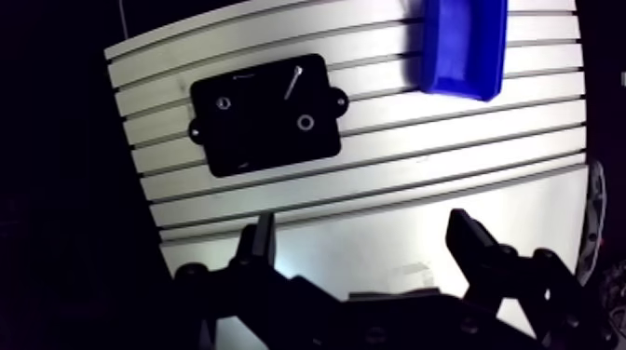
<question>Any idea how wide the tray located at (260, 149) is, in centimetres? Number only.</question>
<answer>15.0</answer>
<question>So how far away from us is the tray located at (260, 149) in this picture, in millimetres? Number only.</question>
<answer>525</answer>
